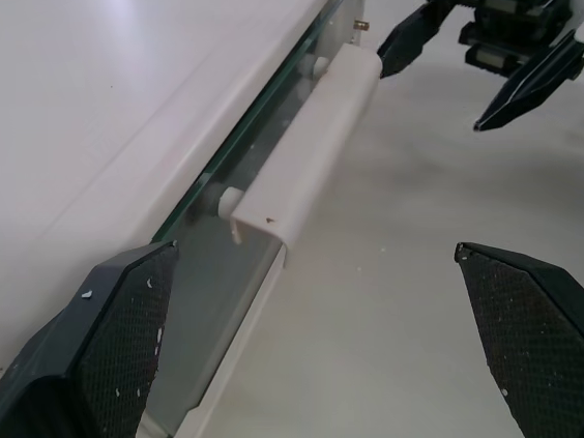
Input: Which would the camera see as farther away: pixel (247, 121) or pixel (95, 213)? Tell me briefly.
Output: Pixel (247, 121) is further away.
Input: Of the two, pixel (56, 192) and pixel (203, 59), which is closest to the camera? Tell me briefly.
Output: Going with pixel (56, 192).
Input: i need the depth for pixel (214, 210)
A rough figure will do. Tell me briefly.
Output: Somewhere near 155 mm.
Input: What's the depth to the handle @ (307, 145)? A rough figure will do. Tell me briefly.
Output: Roughly 167 mm.
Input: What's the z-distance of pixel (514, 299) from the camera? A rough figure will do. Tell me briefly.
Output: Its depth is about 81 mm.
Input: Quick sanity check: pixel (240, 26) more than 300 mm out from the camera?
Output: nope
